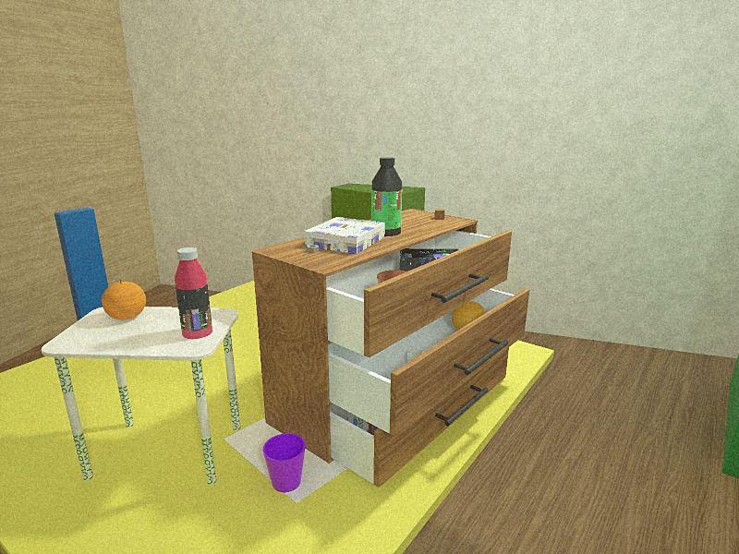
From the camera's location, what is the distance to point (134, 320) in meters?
0.898

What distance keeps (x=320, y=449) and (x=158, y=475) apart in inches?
11.54

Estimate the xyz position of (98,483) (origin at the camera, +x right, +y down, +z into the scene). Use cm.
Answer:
(-48.0, 36.5, 87.9)

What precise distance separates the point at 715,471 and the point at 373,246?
206.1cm

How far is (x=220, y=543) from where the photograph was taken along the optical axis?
762mm

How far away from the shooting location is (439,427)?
985 millimetres

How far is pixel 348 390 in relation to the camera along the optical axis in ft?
2.780

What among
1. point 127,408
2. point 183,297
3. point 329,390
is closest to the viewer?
point 183,297

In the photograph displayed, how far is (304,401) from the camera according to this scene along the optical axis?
36.44 inches

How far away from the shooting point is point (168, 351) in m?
0.792

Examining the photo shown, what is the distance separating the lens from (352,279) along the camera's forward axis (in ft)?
3.321

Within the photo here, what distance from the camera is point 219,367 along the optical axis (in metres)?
1.253

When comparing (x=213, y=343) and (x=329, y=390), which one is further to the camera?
(x=329, y=390)

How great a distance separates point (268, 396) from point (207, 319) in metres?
0.251

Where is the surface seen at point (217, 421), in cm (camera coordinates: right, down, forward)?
(-32.0, 30.5, 104.7)

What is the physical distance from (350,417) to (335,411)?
0.072 m

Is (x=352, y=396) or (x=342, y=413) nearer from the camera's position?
(x=352, y=396)

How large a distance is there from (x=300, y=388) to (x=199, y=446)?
0.806ft

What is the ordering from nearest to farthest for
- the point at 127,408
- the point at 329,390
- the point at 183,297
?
the point at 183,297, the point at 329,390, the point at 127,408

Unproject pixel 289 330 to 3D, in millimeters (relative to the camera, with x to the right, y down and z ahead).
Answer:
(-144, 96, 898)

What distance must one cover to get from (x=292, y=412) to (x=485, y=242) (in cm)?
51.0

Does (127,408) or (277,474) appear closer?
(277,474)

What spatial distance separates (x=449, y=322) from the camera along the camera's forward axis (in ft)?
3.927
